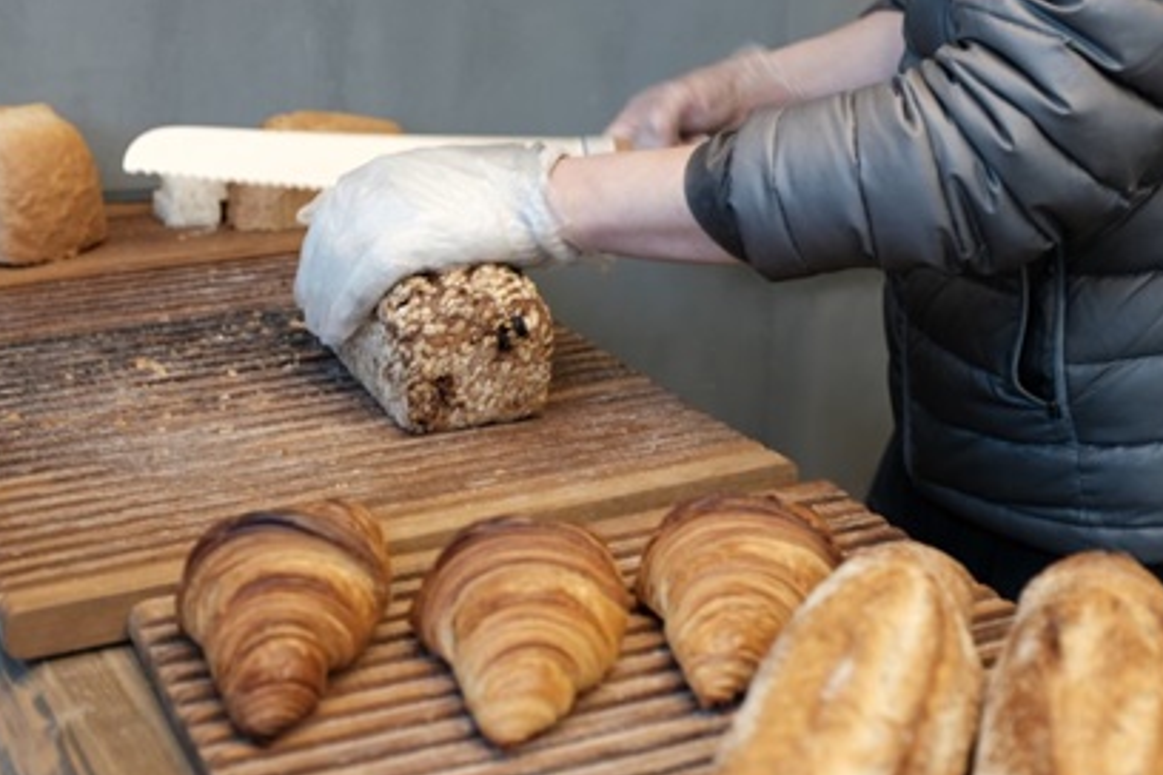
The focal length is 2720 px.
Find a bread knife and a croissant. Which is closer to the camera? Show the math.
Bread knife: pixel (297, 155), depth ≈ 144.5 cm
Croissant: pixel (283, 605), depth ≈ 103.9 cm
Depths: 103.9 < 144.5
Closer to the camera: croissant
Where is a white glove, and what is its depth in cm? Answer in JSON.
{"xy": [423, 226], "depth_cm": 130.1}
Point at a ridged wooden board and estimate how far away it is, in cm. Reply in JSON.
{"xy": [229, 428], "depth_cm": 129.9}
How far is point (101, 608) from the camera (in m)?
1.124
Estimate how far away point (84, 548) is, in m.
1.171
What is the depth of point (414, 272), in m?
1.310
